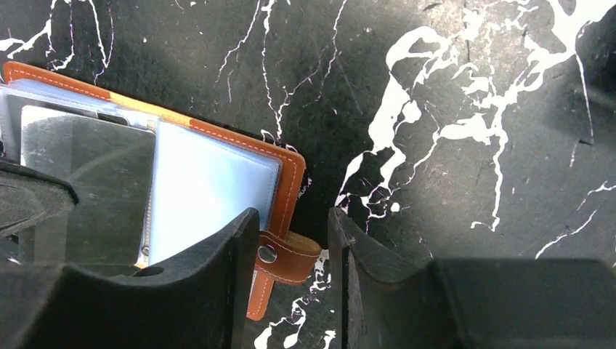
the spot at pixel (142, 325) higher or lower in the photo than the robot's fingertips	lower
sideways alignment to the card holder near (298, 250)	0.3 cm to the right
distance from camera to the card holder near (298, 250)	15.0 cm
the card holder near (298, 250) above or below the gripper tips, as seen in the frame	below
